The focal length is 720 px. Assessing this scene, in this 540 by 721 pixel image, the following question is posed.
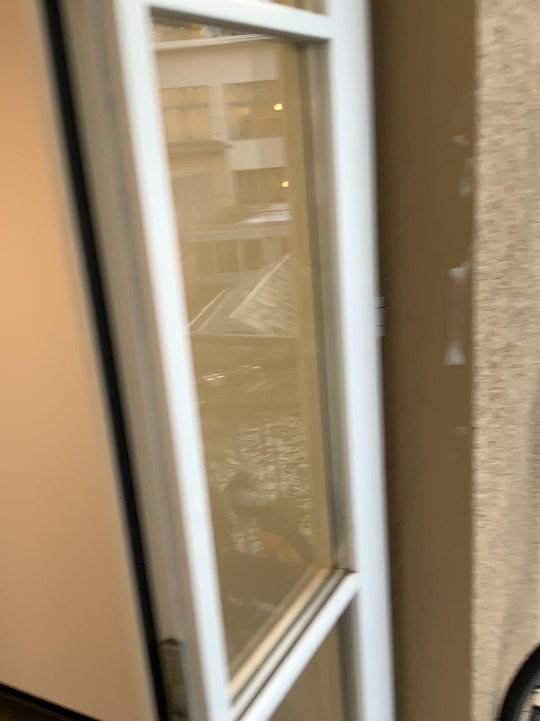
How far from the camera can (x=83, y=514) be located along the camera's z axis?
1.86 metres

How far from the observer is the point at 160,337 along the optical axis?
2.15 ft

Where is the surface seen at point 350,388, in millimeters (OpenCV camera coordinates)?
(119, 42, 1060)

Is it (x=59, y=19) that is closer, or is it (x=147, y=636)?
(x=59, y=19)

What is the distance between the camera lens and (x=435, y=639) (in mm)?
1289

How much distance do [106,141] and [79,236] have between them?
0.27 feet

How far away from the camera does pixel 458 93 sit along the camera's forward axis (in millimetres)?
1002

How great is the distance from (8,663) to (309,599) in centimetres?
160

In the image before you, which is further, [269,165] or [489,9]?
[269,165]

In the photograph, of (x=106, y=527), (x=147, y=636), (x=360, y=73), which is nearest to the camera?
(x=147, y=636)

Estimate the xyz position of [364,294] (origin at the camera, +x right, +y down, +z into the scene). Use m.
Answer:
(0.14, -0.10, 1.05)

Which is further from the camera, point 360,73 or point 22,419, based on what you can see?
point 22,419

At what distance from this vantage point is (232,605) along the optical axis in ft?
5.30

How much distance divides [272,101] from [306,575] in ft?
2.94

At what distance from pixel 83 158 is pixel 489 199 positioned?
69 centimetres

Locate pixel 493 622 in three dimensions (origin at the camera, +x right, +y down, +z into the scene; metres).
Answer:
(0.43, 0.50, 1.36)

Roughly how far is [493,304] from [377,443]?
0.30 metres

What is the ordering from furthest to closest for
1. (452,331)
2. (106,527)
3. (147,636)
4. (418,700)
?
(106,527) → (418,700) → (452,331) → (147,636)

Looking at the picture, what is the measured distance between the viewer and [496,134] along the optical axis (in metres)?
1.09

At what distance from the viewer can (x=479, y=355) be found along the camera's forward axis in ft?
3.67

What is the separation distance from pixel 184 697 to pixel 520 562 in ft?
3.73

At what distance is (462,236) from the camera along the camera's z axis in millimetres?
1059

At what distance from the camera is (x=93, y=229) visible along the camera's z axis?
24.8 inches
